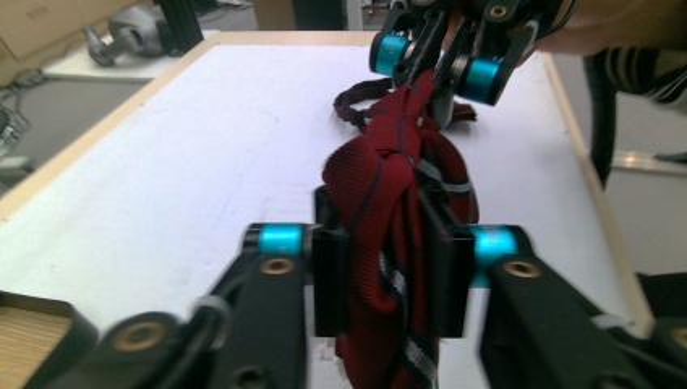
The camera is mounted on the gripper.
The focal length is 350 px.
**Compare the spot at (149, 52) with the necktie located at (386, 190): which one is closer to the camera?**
necktie located at (386, 190)

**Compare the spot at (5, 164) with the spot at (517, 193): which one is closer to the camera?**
spot at (517, 193)

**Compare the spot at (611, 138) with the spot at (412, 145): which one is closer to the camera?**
spot at (412, 145)

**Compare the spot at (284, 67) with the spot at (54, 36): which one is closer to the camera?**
spot at (284, 67)

